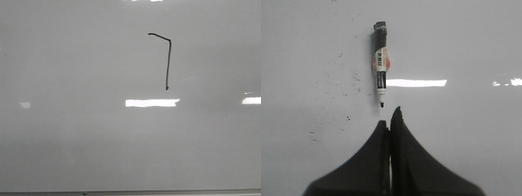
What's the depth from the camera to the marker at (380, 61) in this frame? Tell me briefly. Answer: The depth is 31.5 cm.
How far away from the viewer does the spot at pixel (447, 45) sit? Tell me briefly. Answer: Approximately 35.3 cm.
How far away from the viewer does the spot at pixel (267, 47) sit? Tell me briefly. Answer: The depth is 32.2 cm.
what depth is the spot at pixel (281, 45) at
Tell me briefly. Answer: 32.4 cm.
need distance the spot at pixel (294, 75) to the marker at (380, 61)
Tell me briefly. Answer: It's about 14.0 cm.
